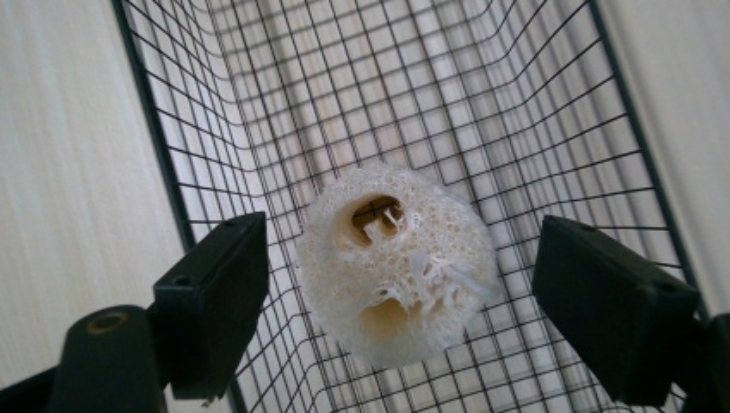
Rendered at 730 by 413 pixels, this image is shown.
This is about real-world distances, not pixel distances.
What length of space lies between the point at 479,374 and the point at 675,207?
128mm

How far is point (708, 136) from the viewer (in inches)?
7.22

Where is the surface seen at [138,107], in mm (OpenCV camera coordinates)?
(-124, -54, 205)

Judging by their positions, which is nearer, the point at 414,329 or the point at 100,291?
the point at 414,329

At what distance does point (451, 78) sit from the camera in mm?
194

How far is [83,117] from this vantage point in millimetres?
207

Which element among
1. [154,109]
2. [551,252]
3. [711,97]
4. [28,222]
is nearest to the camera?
[551,252]

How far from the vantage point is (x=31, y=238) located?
20.6 centimetres

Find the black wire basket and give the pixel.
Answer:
[198,214]

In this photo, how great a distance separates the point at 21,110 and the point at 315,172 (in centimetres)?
17.2

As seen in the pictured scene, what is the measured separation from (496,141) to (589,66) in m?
0.060

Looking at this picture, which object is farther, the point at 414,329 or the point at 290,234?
the point at 290,234

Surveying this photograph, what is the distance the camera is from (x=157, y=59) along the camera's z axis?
20.6 cm

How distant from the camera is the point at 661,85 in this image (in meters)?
0.185

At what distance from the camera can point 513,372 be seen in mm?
187

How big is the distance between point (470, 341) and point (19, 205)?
0.839 ft

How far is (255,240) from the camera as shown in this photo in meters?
0.090

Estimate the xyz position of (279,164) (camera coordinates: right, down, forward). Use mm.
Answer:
(-45, -22, 198)
